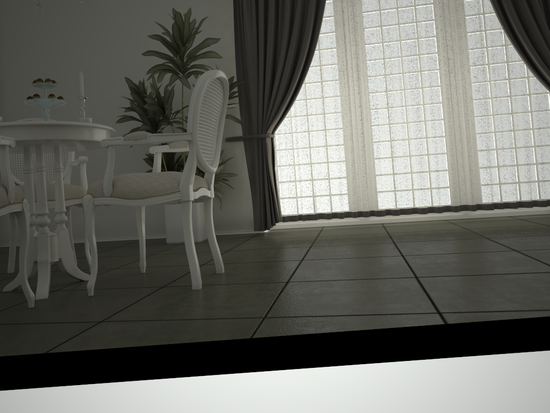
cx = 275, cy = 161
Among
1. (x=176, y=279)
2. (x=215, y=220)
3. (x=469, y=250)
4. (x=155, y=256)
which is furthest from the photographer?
(x=215, y=220)

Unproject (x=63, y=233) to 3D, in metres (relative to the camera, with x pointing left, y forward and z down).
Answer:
(1.14, 2.55, 0.38)

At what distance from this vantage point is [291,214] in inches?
182

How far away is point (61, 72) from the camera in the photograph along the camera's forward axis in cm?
517

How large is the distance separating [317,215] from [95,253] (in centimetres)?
268

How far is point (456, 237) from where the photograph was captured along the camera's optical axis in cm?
334

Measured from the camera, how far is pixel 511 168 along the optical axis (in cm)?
428

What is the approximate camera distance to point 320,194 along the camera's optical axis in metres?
4.63

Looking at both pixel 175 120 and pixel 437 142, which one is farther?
pixel 175 120

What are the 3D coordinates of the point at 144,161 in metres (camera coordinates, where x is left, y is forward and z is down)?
(1.37, 4.97, 0.00)

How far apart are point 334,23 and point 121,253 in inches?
114

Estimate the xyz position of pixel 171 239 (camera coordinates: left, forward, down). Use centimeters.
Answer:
(93, 427, 70)

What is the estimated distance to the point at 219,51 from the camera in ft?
16.0

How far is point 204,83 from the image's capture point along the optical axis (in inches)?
88.3

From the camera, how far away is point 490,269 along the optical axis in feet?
7.20

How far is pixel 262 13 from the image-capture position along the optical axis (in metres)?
4.55

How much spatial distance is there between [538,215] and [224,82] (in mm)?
3494

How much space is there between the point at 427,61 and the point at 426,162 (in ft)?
3.11

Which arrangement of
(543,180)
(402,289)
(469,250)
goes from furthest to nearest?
(543,180) > (469,250) > (402,289)

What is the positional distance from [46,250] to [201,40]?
3087mm

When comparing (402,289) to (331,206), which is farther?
(331,206)

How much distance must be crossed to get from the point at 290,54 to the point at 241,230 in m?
1.79

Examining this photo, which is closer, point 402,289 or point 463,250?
point 402,289
